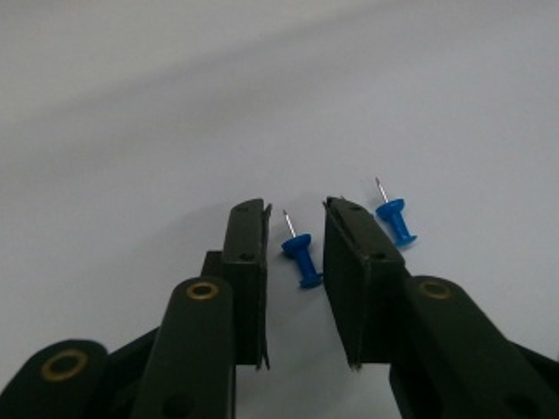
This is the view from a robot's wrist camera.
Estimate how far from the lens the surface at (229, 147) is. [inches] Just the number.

5.1

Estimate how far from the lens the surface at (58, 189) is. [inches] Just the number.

4.6

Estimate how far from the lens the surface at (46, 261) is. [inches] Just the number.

4.2

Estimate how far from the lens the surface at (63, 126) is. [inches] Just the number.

5.0

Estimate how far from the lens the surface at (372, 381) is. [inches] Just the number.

3.9

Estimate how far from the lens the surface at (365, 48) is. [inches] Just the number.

6.1

